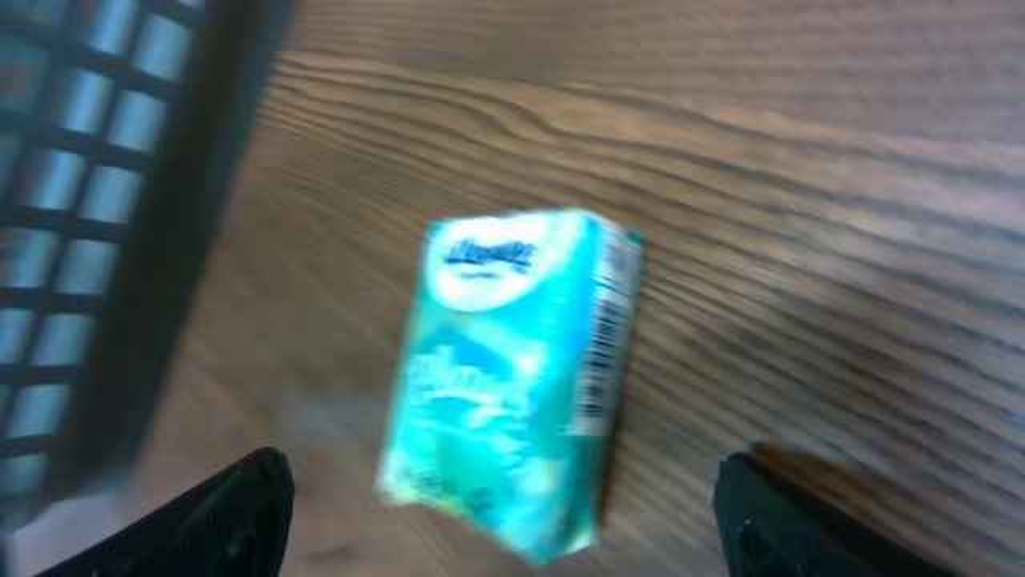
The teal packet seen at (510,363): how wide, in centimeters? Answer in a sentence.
The true width of the teal packet seen at (510,363) is 5.3 cm.

